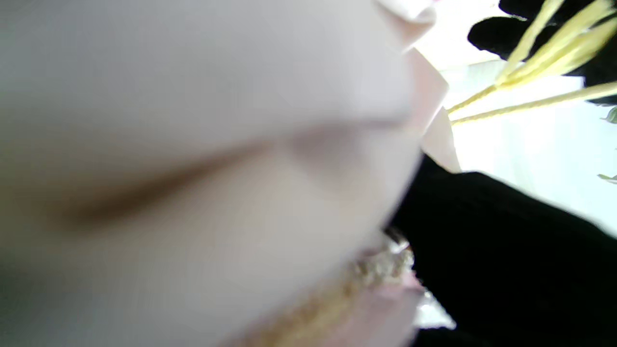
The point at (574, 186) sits 534 mm from the camera.
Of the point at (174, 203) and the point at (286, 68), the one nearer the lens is the point at (174, 203).
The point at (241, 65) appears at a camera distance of 77 mm.
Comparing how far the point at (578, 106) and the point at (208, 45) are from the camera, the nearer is the point at (208, 45).
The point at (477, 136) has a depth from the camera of 525 mm.
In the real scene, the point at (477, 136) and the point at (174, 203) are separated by 610 mm, point to point.
